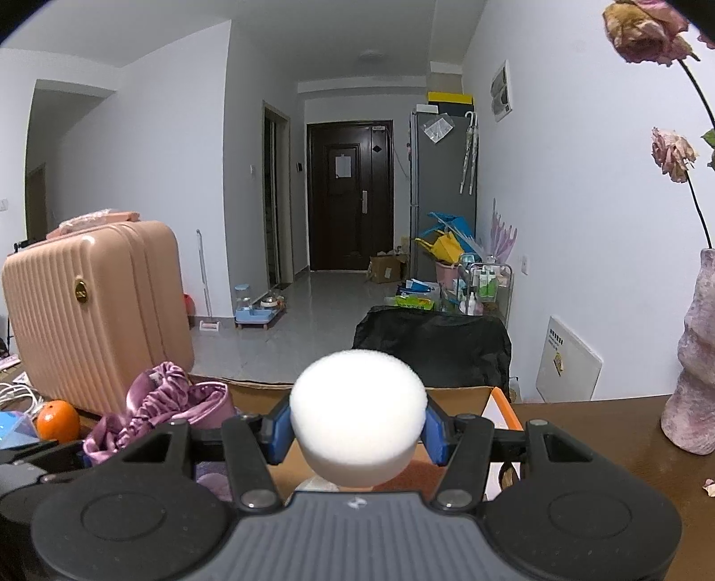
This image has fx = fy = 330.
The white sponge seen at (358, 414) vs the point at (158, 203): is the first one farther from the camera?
Nope
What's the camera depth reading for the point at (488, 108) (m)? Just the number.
1.87
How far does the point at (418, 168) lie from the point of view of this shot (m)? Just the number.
2.49
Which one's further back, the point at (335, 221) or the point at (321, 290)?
point at (335, 221)
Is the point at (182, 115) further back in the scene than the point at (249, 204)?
Nope
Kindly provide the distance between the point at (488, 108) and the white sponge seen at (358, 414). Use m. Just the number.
2.52
